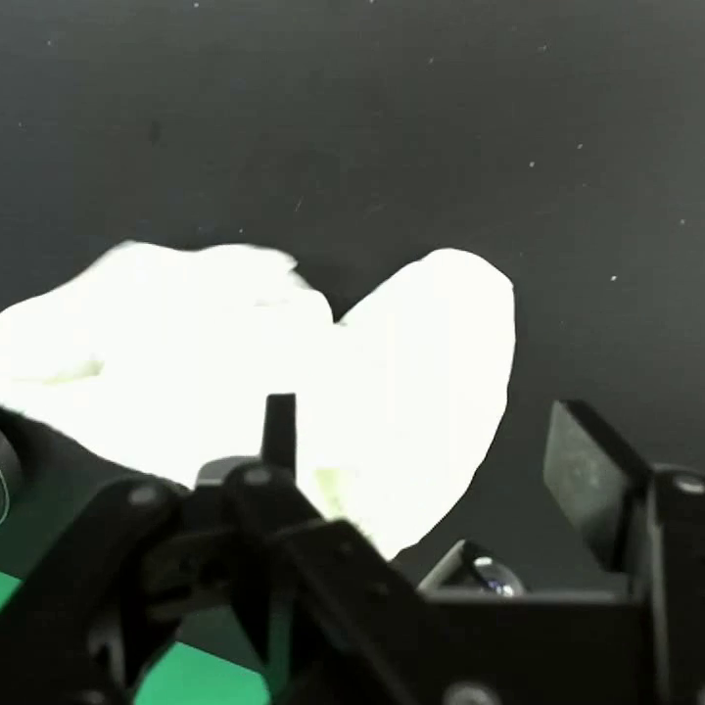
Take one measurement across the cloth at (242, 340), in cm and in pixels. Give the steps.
Real size ≈ 21.2 cm
Opposite edges: (71, 281), (495, 428)
Size in pixels = √((495 − 71)² + (428 − 281)²) = 449 px
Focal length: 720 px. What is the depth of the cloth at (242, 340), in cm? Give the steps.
Distance = focal length × real size / size in pixels = 720 × 21.2 / 449 = 34.0 cm
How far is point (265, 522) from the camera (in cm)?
10.9
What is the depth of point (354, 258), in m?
0.306
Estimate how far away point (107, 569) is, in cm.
9.7
